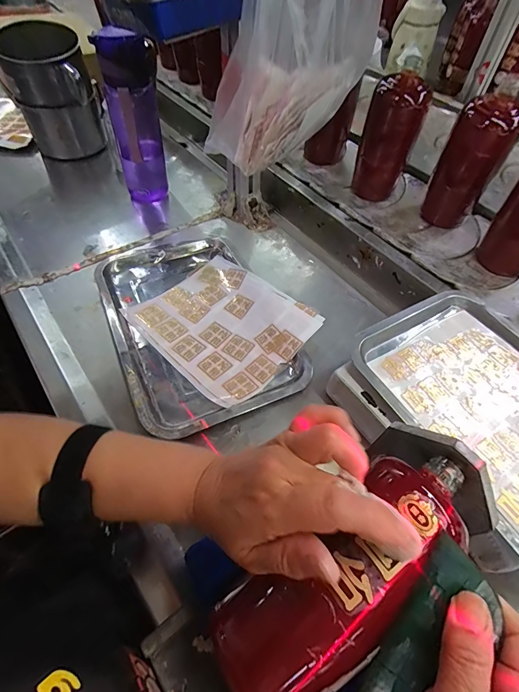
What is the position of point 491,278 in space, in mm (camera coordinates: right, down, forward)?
(339, -98, 506)

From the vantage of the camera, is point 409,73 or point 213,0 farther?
point 409,73

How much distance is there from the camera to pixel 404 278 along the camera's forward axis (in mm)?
504

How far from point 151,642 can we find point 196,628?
36mm

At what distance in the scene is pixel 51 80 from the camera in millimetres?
565

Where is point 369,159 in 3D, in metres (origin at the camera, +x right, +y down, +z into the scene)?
(0.179, -0.303, 0.565)

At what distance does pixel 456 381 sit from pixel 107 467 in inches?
13.88

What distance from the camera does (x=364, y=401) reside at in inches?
14.06

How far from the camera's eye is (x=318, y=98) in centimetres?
36.6

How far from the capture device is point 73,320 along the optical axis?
0.46 meters

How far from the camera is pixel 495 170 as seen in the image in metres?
0.49

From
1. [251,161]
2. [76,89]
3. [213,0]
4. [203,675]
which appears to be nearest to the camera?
[203,675]

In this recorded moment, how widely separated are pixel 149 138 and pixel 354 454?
571 millimetres

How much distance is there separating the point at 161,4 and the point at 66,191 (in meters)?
0.47

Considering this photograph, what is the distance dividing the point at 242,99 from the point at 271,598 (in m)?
0.44

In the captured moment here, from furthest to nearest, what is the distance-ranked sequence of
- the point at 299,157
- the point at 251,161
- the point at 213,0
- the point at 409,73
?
the point at 299,157
the point at 409,73
the point at 251,161
the point at 213,0

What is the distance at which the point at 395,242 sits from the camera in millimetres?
534

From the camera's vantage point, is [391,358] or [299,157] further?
[299,157]

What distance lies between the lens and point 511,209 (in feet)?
1.50

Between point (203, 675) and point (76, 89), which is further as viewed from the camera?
point (76, 89)

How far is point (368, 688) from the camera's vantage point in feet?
0.62

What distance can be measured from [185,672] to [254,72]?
0.53 m

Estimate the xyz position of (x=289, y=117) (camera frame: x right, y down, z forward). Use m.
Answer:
(0.032, -0.245, 0.371)
